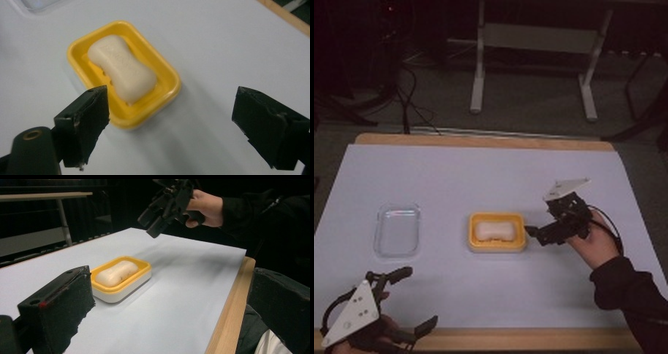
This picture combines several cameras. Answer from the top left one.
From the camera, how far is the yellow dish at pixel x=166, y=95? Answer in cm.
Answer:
17.4 centimeters from the camera.
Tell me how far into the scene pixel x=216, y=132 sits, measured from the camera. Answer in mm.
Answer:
The camera is 198 millimeters from pixel x=216, y=132.
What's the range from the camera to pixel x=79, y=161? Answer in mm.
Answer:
Approximately 63 millimeters.
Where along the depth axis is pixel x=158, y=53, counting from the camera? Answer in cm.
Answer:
19.6 centimeters.
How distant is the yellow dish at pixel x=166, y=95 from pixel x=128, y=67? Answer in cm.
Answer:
roughly 5.3 centimeters
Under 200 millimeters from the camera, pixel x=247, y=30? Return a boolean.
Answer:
False
